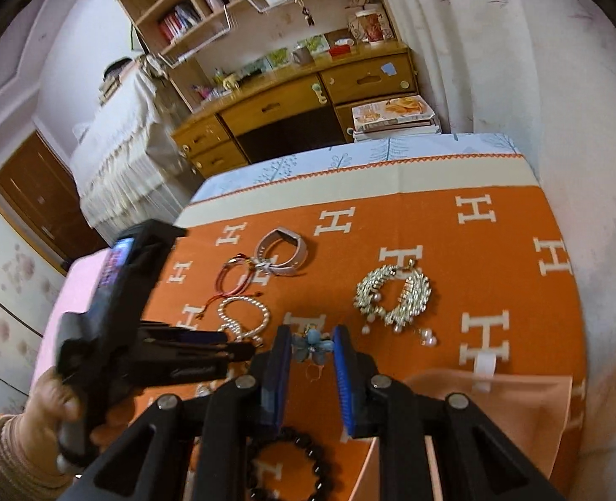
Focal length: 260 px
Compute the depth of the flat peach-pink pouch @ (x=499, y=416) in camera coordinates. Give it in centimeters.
11.9cm
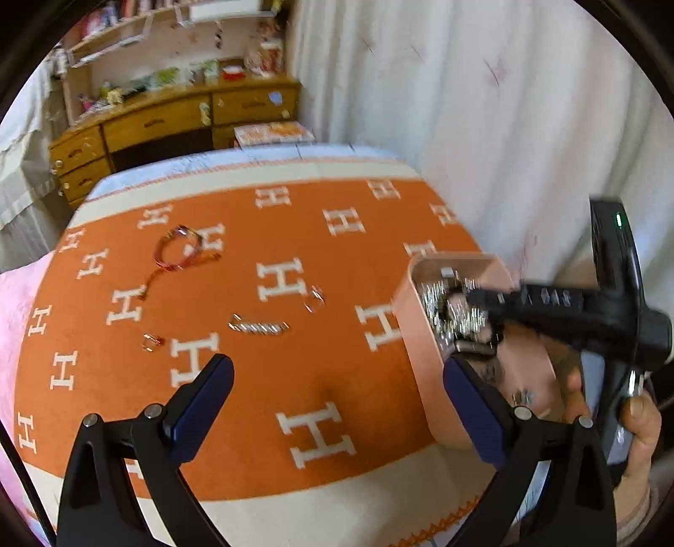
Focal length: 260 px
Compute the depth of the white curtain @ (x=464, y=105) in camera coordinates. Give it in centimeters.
28.4cm
